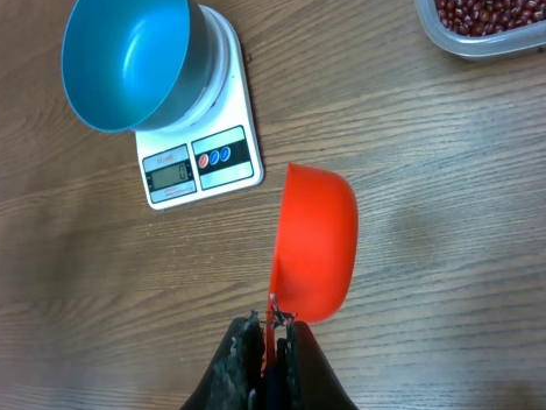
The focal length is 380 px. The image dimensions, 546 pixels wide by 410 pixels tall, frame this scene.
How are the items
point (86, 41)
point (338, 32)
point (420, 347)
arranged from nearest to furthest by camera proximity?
point (420, 347)
point (338, 32)
point (86, 41)

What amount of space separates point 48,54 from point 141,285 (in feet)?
1.261

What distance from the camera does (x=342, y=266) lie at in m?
0.125

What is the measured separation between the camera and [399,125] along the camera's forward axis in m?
0.340

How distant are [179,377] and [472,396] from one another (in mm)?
306

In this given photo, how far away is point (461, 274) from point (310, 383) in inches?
11.64

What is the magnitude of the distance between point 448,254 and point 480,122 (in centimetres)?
11.4

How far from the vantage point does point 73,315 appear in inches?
20.63

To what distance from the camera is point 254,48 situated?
0.411 metres

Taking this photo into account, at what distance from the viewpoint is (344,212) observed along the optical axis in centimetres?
12.8

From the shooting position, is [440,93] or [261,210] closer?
[440,93]

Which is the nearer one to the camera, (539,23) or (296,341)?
(296,341)

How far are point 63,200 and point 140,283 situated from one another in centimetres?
18.2

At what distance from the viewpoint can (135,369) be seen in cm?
47.1

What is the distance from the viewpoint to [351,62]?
362 mm

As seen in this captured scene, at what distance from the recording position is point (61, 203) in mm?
544

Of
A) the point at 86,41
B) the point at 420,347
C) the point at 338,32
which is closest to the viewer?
the point at 420,347

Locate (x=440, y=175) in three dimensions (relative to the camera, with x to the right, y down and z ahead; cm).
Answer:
(14.6, -2.6, 32.4)

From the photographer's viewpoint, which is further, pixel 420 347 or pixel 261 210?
pixel 261 210

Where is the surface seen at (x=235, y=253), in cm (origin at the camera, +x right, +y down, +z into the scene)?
(-4.0, 5.3, 41.3)

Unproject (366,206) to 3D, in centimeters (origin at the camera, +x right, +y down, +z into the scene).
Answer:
(8.7, 0.2, 35.1)

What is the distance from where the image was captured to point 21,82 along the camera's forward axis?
598 millimetres

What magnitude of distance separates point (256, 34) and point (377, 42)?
13.4 cm
